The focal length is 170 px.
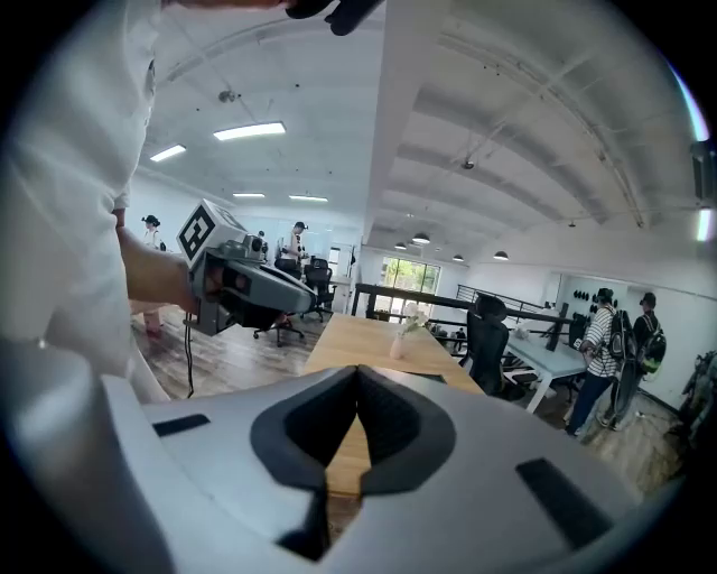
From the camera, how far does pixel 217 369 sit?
4.174ft

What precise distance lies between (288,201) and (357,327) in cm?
556.0

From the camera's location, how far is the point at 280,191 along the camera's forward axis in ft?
16.382

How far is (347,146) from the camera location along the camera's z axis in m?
2.964

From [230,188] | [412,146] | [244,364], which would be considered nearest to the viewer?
[244,364]

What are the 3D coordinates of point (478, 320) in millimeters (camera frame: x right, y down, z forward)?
(883, 264, 1071)

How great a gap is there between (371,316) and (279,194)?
5567mm

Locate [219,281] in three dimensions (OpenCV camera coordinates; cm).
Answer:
(-16.6, -0.2, 16.9)

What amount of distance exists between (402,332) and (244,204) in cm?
682.4

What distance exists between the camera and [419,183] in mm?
3943

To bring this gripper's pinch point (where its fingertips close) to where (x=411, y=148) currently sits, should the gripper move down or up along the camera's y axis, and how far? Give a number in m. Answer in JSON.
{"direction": "up", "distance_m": 2.804}

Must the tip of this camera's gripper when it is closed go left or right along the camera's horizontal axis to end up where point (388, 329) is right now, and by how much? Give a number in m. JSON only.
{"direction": "right", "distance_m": 0.232}

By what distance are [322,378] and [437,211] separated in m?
5.829

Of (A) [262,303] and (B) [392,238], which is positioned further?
(B) [392,238]

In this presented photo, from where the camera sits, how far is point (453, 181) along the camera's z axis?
3.471 m

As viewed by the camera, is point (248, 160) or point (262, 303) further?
point (248, 160)

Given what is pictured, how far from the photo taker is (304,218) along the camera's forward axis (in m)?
5.307

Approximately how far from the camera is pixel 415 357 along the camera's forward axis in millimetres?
865

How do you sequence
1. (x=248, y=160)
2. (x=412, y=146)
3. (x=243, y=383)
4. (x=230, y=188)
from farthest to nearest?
(x=230, y=188), (x=248, y=160), (x=412, y=146), (x=243, y=383)

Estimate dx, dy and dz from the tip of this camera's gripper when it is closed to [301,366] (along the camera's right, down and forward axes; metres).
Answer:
(-0.612, 0.852, 1.601)

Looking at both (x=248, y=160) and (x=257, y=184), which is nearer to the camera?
(x=248, y=160)

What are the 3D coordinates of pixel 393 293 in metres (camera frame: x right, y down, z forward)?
(0.331, 0.086, 1.550)

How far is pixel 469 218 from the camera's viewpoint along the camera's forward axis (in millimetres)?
4685

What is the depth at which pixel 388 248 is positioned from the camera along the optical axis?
18.808 feet

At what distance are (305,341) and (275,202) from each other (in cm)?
507.6

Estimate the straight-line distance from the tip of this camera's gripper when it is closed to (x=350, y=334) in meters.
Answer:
0.955

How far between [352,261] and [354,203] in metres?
1.908
